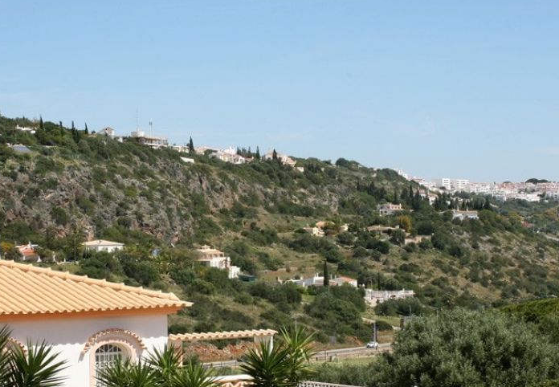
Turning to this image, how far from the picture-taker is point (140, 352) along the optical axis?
49.9 ft

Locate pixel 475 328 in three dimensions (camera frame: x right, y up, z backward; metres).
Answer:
(3.37, -2.34, -17.67)

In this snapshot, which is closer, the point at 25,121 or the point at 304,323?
the point at 304,323

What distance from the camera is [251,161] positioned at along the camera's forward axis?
162 ft

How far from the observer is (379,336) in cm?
3075

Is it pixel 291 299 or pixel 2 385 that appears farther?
pixel 291 299

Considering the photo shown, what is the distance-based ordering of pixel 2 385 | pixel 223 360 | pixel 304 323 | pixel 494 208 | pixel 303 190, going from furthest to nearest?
pixel 303 190, pixel 494 208, pixel 304 323, pixel 223 360, pixel 2 385

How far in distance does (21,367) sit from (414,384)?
339 inches

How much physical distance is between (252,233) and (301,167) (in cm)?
992

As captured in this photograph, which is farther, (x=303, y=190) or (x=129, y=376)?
(x=303, y=190)

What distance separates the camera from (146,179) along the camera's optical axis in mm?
40717

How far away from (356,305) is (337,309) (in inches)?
35.8

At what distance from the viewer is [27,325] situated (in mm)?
14387

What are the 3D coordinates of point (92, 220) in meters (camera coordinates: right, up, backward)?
(-6.58, -0.95, -36.27)

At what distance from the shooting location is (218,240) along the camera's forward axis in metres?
39.4

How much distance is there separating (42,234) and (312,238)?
471 inches

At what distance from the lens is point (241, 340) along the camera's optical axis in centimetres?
2175

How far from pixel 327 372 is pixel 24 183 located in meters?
19.1

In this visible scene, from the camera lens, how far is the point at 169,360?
12330 mm

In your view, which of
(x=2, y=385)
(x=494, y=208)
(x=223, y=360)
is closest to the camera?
(x=2, y=385)

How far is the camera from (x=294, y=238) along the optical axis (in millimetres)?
41868

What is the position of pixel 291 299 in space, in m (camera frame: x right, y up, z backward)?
(0.39, -3.30, -32.01)

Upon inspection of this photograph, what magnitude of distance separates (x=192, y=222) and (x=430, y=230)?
9706 millimetres
